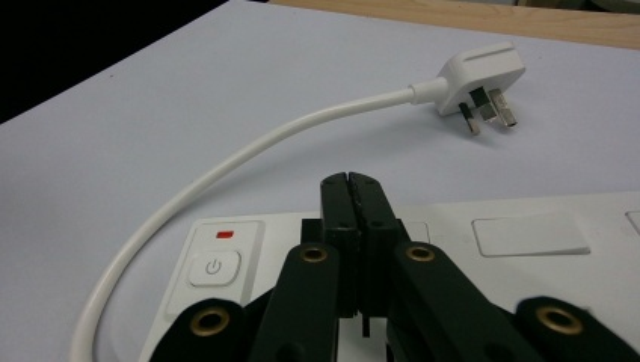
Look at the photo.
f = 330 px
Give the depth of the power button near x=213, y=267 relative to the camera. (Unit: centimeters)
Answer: approx. 11.3 cm
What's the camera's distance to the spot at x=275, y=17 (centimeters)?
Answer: approx. 33.5 cm
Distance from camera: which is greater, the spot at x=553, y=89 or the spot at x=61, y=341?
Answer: the spot at x=553, y=89
